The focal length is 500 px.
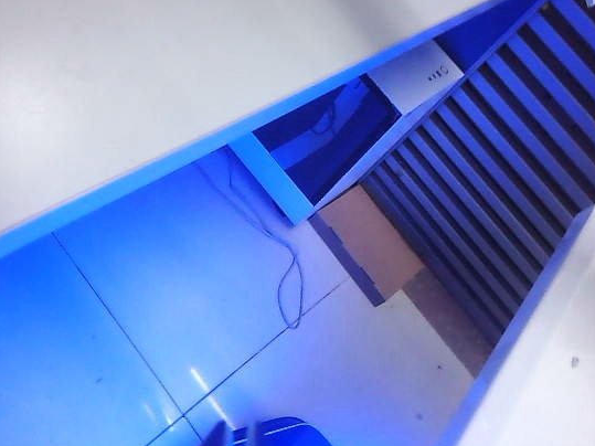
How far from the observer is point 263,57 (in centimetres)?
33.3

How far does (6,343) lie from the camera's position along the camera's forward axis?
83.8 cm

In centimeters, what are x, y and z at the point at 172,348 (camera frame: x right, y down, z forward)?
(-24.0, 24.2, 95.9)

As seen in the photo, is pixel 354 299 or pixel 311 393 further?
pixel 354 299

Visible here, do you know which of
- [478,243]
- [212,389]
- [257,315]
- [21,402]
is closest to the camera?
[21,402]

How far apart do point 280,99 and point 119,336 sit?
2.426ft

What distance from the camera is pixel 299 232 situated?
1213 millimetres

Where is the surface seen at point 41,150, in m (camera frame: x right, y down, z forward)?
(-0.124, -0.035, 0.242)

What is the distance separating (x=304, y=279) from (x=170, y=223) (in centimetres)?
32.8

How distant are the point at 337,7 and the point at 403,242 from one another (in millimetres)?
971

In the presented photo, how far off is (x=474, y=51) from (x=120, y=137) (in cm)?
82.0

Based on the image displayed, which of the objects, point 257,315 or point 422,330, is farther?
point 422,330

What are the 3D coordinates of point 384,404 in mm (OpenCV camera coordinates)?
(193, 403, 1113)

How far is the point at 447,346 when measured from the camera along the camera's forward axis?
1.257m

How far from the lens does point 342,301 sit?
46.28 inches

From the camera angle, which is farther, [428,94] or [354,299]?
[354,299]

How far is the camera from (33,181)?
234mm

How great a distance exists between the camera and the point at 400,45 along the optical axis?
41.5cm

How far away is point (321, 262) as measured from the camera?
1.200 meters

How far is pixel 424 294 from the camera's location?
50.85 inches

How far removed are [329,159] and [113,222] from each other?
0.463 m

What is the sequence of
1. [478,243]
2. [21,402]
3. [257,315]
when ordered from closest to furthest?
1. [21,402]
2. [257,315]
3. [478,243]

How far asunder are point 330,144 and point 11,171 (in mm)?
832
